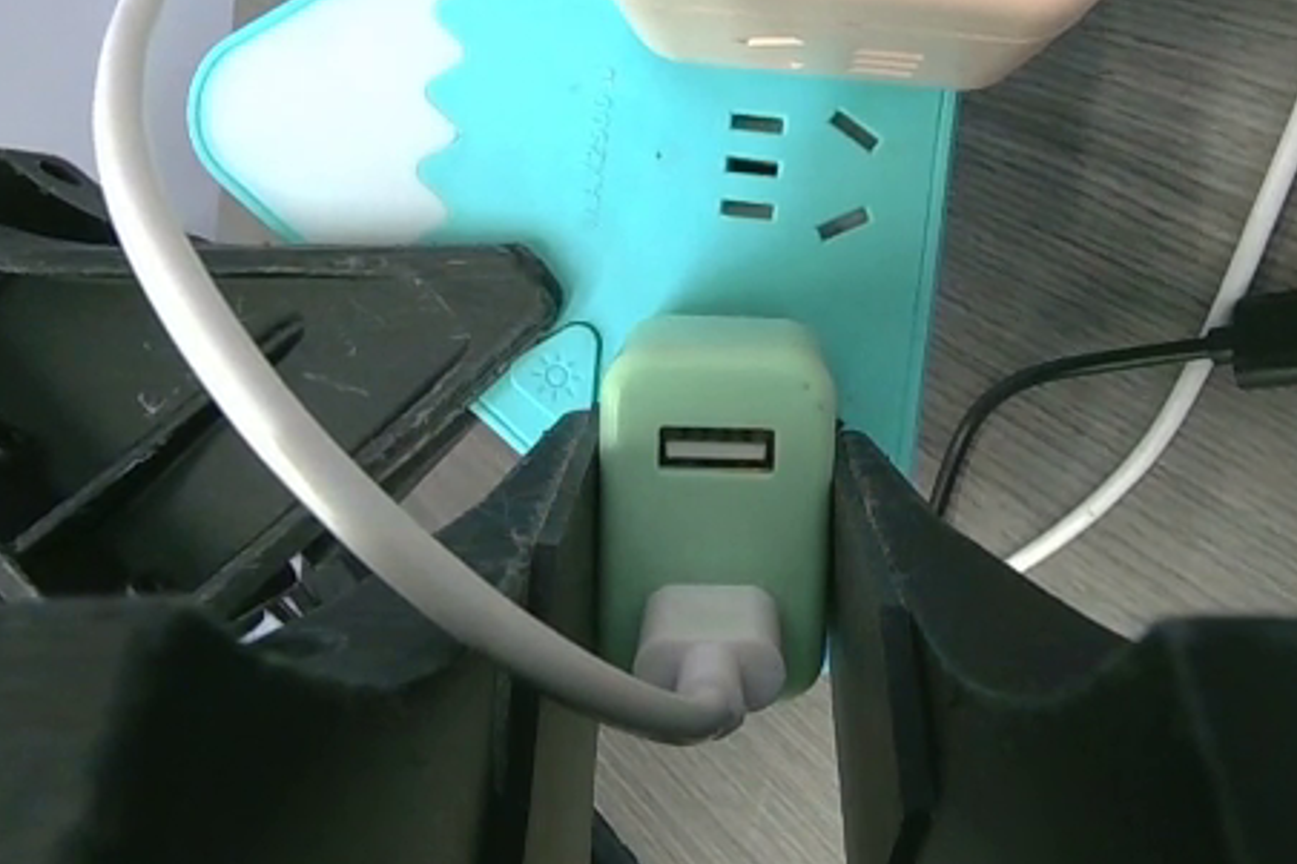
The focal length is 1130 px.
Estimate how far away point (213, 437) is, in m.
0.161
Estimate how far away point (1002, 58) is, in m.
0.122
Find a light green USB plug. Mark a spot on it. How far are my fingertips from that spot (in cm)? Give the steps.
Where the fingertips would meet: pixel (723, 456), depth ≈ 14.9 cm
Light green USB plug: pixel (718, 406), depth ≈ 12.1 cm
Forward = object depth − fingertip depth = 12.1 − 14.9 = -2.8 cm
Right of the fingertips ≈ 0.0 cm
Down from the fingertips ≈ -0.9 cm
Total distance = √(forward² + right² + down²) = √((-2.8)² + 0.0² + (-0.9)²) = 2.9 cm
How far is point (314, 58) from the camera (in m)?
0.163
